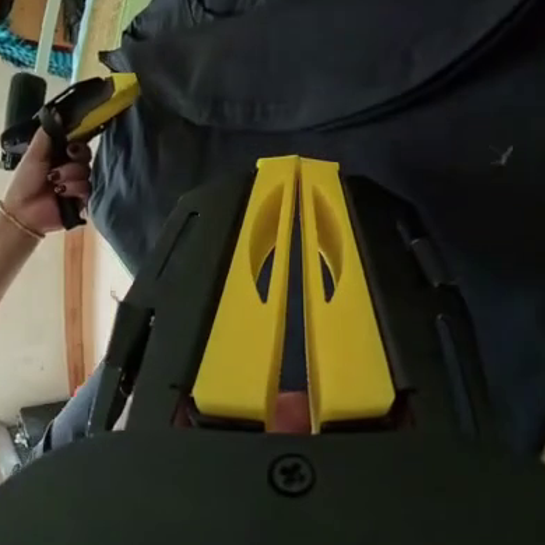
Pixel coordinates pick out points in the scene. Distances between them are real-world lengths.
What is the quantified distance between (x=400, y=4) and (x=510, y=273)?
6.19 inches

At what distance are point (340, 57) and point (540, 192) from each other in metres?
0.142

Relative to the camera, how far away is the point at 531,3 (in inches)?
4.62

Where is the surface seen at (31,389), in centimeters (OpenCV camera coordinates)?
(-243.4, 130.5, 361.4)

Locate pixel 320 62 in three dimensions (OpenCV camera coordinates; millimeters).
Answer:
(30, -132, 221)

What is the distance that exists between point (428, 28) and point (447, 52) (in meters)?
0.021

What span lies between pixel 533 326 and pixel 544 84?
0.355 feet

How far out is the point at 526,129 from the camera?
0.143 meters

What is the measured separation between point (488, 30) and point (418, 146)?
0.070 m

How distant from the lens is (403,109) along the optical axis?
7.57 inches

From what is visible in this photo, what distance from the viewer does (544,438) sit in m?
0.154

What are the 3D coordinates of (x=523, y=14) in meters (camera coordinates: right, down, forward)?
(0.111, -0.107, 0.123)

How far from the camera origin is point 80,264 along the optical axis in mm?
3446

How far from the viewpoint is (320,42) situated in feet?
0.719

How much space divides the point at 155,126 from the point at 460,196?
0.384m

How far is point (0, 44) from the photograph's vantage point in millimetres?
1883

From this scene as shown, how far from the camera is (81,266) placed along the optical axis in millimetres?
3458

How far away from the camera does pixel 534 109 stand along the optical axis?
5.42 inches
